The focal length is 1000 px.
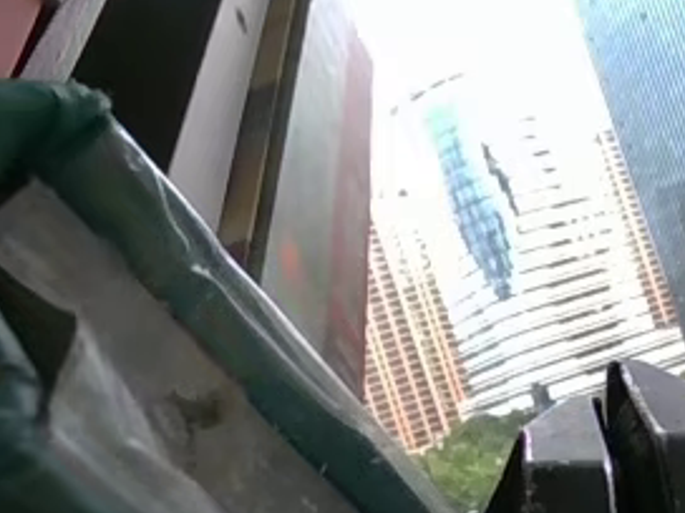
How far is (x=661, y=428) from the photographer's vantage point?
7.5 cm

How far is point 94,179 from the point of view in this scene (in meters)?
0.09

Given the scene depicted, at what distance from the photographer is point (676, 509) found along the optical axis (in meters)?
0.07

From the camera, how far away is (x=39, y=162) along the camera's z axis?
8.3cm

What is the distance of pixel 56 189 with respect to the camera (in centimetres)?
8.5
